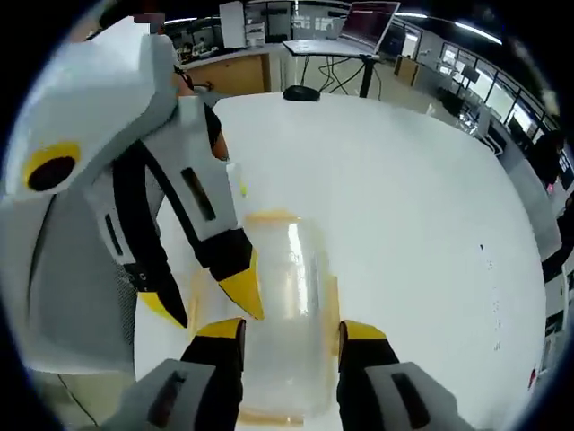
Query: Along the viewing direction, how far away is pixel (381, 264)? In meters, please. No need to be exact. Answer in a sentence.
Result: In camera coordinates, pixel (381, 264) has a depth of 0.22 meters.
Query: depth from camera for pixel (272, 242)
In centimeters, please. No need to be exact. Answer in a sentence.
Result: The z-distance from the camera to pixel (272, 242) is 23 centimeters.
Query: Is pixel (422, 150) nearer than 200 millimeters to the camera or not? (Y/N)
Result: N
